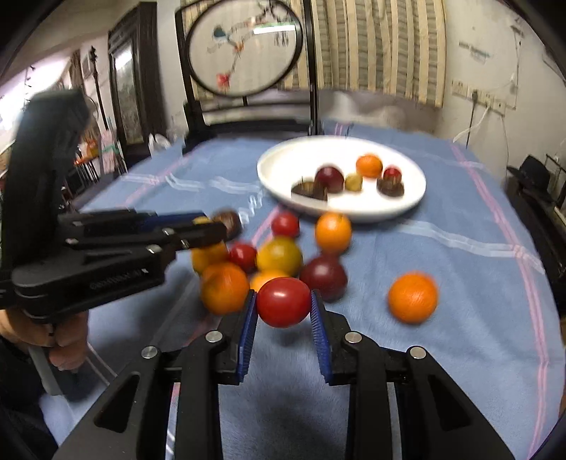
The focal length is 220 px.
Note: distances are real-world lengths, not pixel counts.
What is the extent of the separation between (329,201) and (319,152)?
15.7 centimetres

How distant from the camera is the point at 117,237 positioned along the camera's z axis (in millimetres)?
88

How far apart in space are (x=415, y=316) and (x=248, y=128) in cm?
51.9

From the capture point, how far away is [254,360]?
0.144 m

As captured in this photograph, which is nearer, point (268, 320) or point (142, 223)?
point (268, 320)

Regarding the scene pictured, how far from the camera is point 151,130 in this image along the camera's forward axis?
1.200 meters

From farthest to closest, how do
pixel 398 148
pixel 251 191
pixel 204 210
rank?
pixel 398 148
pixel 251 191
pixel 204 210

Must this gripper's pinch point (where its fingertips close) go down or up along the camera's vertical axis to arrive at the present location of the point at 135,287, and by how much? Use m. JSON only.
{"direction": "up", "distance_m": 0.017}

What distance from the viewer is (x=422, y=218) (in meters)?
0.246

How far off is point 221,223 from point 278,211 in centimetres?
13.4

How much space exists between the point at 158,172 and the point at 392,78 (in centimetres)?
92.2

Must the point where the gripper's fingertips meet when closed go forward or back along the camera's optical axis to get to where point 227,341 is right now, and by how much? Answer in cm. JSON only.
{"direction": "back", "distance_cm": 5.5}

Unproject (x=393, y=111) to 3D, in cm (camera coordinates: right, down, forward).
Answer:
(54.2, -63.8, 84.1)

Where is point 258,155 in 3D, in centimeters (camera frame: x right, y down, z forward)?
(-5.4, -17.6, 42.7)

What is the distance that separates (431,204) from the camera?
0.879 feet

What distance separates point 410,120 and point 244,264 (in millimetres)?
1109

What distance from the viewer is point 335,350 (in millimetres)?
71

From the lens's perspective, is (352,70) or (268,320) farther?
(352,70)

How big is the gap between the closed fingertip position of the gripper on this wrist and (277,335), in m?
0.049

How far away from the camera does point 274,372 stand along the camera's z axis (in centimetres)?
13.7

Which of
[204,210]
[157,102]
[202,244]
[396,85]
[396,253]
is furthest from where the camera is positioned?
[157,102]

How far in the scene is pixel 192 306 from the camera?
0.183 meters

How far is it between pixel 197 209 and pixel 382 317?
0.883ft

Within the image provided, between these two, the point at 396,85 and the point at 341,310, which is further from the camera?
the point at 396,85

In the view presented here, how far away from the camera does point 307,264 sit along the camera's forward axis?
0.177 m

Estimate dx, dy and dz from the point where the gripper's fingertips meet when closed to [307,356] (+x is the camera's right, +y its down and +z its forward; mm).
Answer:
(16, 49, 15)

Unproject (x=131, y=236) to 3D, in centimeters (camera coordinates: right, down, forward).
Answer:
(-8.0, -0.2, 9.4)
